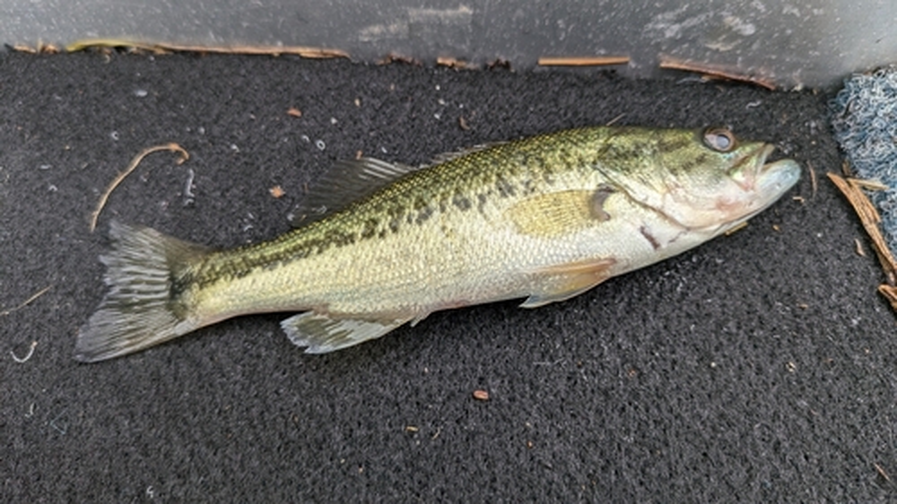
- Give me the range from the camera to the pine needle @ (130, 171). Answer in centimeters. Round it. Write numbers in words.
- Thirty-seven centimetres
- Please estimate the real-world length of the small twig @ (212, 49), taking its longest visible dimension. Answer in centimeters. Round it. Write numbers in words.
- Twelve centimetres
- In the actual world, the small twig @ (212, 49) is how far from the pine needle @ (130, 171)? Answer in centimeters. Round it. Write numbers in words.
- Six centimetres
